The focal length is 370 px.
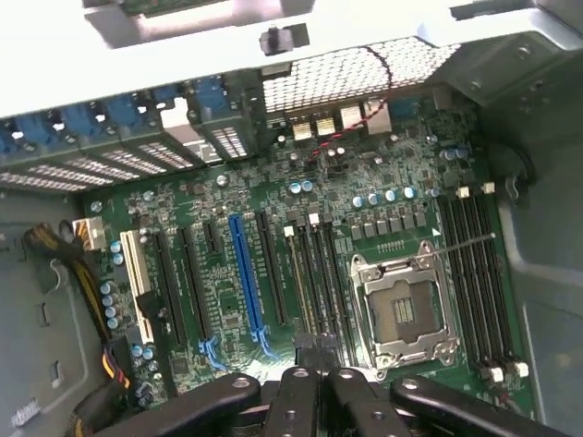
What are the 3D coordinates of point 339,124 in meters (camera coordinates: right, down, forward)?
(0.037, -0.072, 0.281)

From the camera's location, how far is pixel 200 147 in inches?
9.02

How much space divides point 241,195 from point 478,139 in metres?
0.196

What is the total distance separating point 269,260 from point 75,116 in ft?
0.533

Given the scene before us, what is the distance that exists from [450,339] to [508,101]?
0.183 meters

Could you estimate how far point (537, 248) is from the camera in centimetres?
26.6

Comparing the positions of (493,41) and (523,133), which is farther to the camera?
(523,133)

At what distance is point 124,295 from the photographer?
0.938 feet

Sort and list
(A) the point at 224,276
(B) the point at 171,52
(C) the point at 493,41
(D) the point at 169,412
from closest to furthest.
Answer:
(D) the point at 169,412 < (B) the point at 171,52 < (C) the point at 493,41 < (A) the point at 224,276

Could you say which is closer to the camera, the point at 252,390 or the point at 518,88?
the point at 252,390

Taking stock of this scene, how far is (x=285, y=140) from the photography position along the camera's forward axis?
0.289 meters

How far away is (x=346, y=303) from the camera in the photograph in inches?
11.41

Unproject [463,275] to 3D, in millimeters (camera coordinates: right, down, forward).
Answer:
(139, 46, 293)

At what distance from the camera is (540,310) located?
27.0 cm

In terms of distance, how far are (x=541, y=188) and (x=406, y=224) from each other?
0.094 metres

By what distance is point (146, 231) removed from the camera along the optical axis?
278 mm

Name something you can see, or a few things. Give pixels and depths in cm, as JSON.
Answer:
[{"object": "empty CPU socket", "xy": [401, 308], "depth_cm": 29.0}, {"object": "ram", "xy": [298, 284], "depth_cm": 28.8}, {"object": "motherboard", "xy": [227, 276], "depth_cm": 28.9}]

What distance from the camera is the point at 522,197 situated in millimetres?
271
